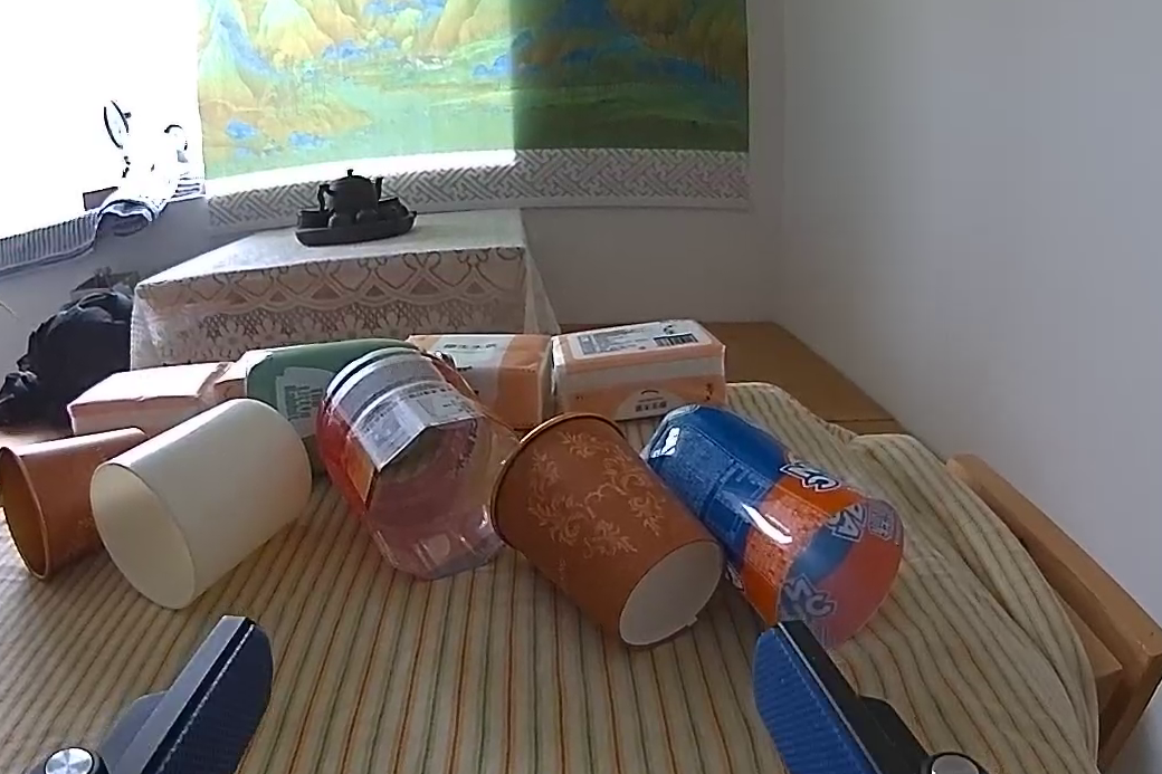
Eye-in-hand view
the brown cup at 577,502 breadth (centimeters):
6
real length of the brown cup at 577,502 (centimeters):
10
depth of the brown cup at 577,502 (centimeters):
27
